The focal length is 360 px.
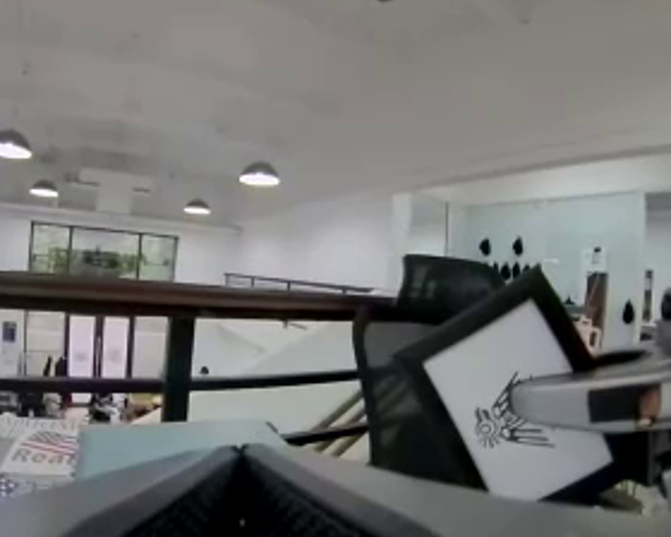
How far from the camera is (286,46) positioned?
3.466 metres

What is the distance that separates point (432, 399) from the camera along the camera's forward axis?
24.1 cm

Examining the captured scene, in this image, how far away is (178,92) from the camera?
3972mm

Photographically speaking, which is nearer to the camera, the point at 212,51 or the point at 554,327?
the point at 554,327

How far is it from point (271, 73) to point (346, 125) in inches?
48.09

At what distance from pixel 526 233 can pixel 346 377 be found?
4.759 meters

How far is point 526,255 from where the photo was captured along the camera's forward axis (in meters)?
4.952

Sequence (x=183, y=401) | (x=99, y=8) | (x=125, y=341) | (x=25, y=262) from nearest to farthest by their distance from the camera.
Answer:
(x=183, y=401)
(x=99, y=8)
(x=25, y=262)
(x=125, y=341)

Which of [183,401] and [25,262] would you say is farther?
[25,262]

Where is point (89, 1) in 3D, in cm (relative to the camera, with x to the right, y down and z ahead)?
(-207.1, -254.6, 234.7)

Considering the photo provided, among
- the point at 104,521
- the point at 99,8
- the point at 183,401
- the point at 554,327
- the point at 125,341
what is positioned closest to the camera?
the point at 104,521

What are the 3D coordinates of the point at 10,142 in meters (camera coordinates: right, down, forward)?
(-3.202, -1.355, 2.585)

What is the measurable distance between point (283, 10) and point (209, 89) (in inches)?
60.07

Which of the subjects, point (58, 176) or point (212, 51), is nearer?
point (212, 51)

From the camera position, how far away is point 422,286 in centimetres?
95.3

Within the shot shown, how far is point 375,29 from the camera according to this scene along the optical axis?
329.9 cm

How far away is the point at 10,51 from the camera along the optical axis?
246.1cm

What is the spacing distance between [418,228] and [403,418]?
13.908ft

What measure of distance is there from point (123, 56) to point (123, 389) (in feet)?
13.401

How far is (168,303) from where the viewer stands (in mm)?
683

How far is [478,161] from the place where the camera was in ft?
11.164

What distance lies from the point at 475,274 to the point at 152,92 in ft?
14.681

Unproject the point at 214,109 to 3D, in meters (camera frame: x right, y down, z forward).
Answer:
(-1.526, -2.170, 4.414)
